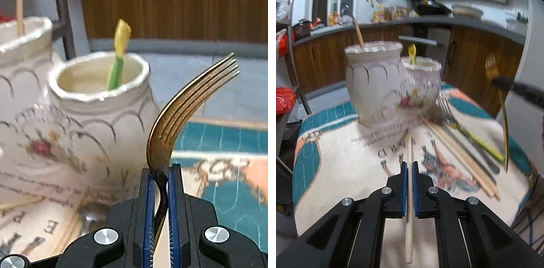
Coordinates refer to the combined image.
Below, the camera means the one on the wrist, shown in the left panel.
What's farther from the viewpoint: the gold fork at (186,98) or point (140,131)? Point (140,131) is farther.
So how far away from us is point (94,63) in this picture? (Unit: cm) 26.4 cm.
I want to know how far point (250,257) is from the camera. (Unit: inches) Looks like 2.8 in.
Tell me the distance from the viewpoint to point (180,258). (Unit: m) Around 0.078 m.
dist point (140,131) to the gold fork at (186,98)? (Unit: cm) Around 10.5 cm, point to point.
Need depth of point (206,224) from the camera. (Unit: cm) It's 8.9 cm away.
